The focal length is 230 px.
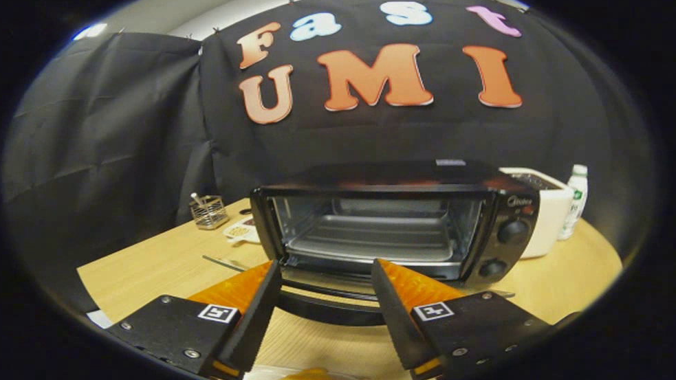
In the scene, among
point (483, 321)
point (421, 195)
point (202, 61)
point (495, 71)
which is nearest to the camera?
point (483, 321)

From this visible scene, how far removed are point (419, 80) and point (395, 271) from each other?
2.531ft

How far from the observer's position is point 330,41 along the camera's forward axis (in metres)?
0.70

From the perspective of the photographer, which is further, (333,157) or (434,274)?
(333,157)

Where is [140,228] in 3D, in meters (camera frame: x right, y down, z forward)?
(-0.978, 0.229, 0.785)

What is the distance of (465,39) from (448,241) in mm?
798

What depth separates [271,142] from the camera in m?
0.97

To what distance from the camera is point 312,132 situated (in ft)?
2.90

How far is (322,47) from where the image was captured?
72.3cm

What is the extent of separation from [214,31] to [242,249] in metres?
1.36

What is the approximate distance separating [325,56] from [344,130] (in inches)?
14.21

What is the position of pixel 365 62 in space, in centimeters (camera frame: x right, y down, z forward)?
(10.8, -53.8, 70.1)

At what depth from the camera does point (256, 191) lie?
0.29 meters

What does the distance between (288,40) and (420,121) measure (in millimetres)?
684

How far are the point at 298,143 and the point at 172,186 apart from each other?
72.0cm

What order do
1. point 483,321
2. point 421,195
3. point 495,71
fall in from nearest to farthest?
point 483,321, point 421,195, point 495,71

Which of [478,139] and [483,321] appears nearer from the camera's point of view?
[483,321]

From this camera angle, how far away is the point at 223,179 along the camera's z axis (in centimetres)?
116.9

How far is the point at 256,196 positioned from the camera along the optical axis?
0.29m

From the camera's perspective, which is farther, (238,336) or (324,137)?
(324,137)

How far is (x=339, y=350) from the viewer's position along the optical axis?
0.19 m

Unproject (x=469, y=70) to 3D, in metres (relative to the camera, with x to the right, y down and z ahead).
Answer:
(0.466, -0.472, 0.579)

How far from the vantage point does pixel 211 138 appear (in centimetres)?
110.0
